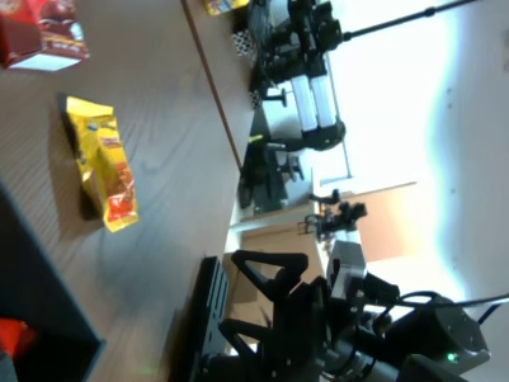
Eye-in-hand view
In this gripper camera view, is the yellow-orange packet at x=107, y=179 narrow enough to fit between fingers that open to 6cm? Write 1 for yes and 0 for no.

1

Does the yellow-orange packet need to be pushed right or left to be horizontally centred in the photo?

right

